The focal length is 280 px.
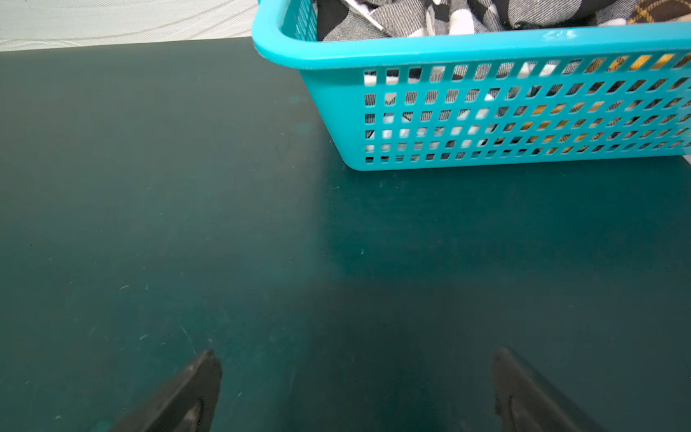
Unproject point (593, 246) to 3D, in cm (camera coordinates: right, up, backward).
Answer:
(16.3, -1.9, -18.2)

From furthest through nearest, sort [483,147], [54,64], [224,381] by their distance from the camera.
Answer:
1. [54,64]
2. [483,147]
3. [224,381]

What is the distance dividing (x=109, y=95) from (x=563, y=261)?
0.435 meters

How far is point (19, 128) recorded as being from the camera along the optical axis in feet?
0.874

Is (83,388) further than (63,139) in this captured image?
No

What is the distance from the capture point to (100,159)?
24.1 centimetres

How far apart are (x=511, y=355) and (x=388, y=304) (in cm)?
8.1

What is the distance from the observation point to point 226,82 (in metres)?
0.301

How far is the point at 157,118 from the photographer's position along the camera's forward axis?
0.270m

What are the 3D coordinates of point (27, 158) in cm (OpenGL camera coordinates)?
(-28.0, 4.8, -24.4)

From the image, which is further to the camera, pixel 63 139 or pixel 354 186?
pixel 63 139

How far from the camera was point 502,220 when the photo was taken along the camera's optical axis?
19.4 centimetres

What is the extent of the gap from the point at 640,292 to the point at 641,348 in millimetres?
34

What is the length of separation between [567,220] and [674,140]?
97mm

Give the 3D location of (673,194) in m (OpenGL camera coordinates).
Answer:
(0.243, 0.015, -0.202)

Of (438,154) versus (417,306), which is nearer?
(417,306)

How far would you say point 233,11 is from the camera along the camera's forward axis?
0.350m

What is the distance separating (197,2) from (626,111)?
44.3 centimetres

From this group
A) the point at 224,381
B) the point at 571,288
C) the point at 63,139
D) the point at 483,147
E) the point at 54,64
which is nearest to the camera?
the point at 224,381

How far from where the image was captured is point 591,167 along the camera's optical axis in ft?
0.714

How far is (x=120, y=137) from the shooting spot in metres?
0.255

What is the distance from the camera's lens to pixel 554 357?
0.148m

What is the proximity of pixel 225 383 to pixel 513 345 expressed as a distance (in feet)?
0.505
